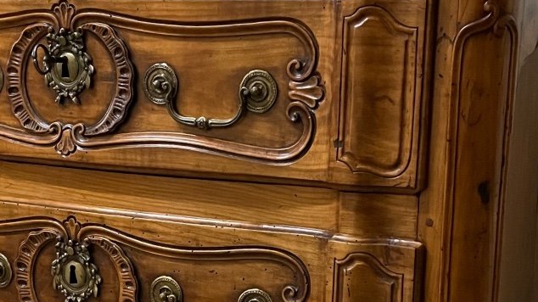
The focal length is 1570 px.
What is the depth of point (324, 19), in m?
1.843
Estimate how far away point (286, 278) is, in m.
1.944
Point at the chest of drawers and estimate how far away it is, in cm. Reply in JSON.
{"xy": [228, 207], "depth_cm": 196.2}
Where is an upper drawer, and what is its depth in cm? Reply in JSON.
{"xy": [163, 82], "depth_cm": 195.2}
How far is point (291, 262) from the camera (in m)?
1.935
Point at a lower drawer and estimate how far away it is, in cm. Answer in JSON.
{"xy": [164, 295], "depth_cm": 202.3}
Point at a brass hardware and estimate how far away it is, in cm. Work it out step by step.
Location: (249, 95)
Edge pixels: (145, 92), (275, 99)
Size in pixels = sqrt((275 - 145)^2 + (99 - 92)^2) = 130 px
Actual size ≈ 15.7 cm
Distance = focal length * actual size / size in pixels = 1570 * 15.7 / 130 = 189.6 cm
